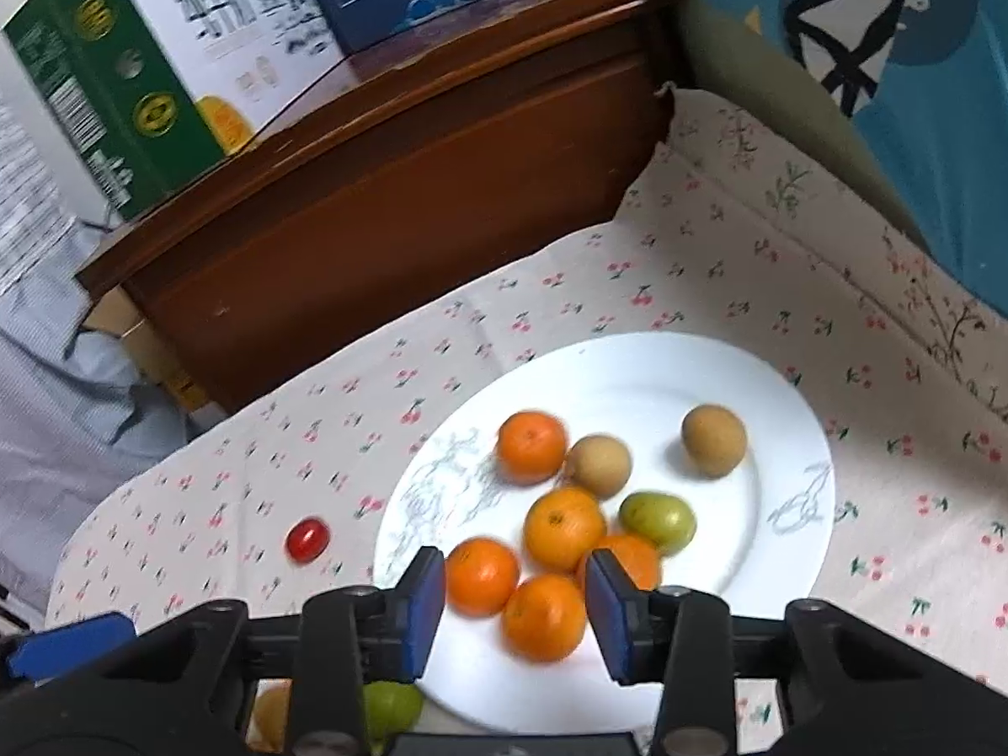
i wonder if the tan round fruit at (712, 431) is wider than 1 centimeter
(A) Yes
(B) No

A

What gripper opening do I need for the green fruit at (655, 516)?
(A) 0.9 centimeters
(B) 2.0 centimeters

B

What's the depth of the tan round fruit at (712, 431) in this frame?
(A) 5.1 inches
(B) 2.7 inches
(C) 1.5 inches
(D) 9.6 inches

D

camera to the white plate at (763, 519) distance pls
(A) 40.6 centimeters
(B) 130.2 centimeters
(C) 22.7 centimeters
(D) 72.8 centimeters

C

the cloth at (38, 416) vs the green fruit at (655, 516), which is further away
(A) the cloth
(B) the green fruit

A

